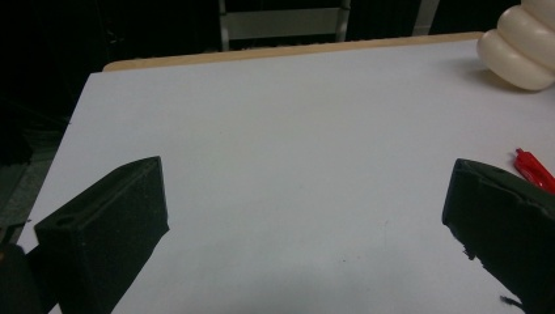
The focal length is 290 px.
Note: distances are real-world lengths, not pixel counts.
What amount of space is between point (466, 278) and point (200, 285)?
0.16 meters

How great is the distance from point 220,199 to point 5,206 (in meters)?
1.25

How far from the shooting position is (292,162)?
24.5 cm

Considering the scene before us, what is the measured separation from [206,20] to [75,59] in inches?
27.08

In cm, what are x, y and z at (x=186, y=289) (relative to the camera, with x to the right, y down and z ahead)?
(-5.1, 7.5, 15.9)

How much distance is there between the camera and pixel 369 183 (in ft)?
0.75

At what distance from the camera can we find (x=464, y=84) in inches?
14.86

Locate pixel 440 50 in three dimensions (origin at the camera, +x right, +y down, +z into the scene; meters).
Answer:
(0.280, -0.185, 0.486)

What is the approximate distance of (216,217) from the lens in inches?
7.82

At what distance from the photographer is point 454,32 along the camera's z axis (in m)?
1.32

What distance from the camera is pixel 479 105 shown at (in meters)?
0.33

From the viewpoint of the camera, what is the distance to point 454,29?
4.322 ft

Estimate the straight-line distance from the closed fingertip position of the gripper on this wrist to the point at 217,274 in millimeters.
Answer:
93

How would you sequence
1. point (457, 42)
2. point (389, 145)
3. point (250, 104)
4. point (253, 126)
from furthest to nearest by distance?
point (457, 42)
point (250, 104)
point (253, 126)
point (389, 145)

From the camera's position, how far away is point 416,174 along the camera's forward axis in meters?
0.24

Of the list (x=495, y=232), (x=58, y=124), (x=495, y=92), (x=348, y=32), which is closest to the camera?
(x=495, y=232)

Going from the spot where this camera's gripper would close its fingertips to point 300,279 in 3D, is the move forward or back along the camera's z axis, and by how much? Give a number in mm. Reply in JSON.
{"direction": "forward", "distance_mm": 52}

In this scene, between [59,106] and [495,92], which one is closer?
[495,92]

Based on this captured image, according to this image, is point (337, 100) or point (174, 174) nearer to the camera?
point (174, 174)

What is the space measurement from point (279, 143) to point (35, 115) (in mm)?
1319

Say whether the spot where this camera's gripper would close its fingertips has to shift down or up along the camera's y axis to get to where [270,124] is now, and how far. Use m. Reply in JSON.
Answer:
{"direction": "up", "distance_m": 0.041}

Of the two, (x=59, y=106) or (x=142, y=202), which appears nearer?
(x=142, y=202)

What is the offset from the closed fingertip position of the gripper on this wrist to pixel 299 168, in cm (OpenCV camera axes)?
(0.8, 0.2, 12.7)

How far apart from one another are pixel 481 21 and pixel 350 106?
1.28 metres

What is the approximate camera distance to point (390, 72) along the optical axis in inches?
15.85

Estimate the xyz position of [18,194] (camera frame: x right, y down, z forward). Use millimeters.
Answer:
(-978, 140, 1066)

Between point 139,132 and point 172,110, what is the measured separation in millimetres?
48
